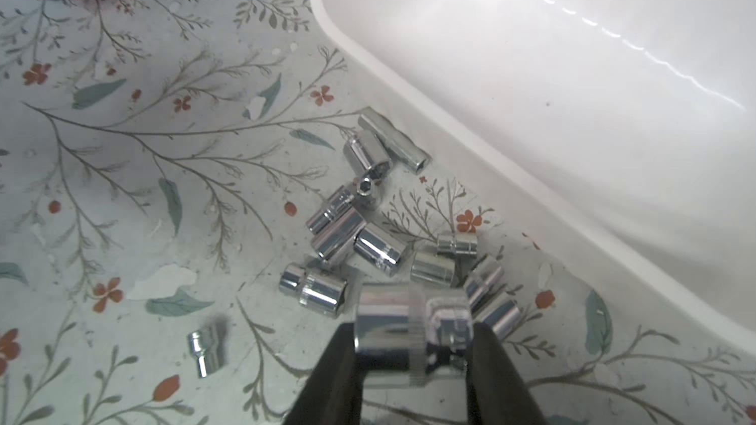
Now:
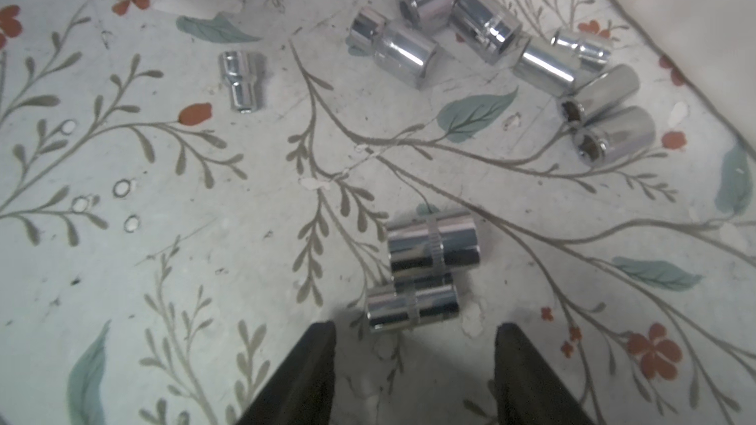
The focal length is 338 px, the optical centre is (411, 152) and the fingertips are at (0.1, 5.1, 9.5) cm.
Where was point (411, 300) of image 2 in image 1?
out of view
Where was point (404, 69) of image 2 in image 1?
[323, 307]
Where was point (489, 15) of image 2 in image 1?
[382, 245]
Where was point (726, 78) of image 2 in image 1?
[567, 259]
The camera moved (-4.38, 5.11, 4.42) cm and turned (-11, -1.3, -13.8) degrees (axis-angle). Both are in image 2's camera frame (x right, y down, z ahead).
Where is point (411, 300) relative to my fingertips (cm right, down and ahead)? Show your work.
Match in image 1: out of view, so can't triangulate
Depth ≈ 9.6 cm
Right of the camera ≈ 0.0 cm
Down from the camera ≈ 3.9 cm
From the fingertips = (right, down, depth) − fingertips = (0.0, 3.9, 9.6) − (0.1, 5.1, 9.5) = (-0.1, -1.2, 0.1) cm
Between the fingers? maybe
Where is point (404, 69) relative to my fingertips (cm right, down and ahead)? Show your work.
Match in image 1: (323, 307)
Lens distortion: small, but non-square pixels can throw off triangulation
Depth ≈ 11.4 cm
Right of the camera ≈ -0.2 cm
Down from the camera ≈ -2.6 cm
From the fingertips = (right, down, depth) − fingertips = (-0.2, -2.6, 11.4) − (0.1, 5.1, 9.5) = (-0.3, -7.7, 1.9) cm
Between the fingers? no
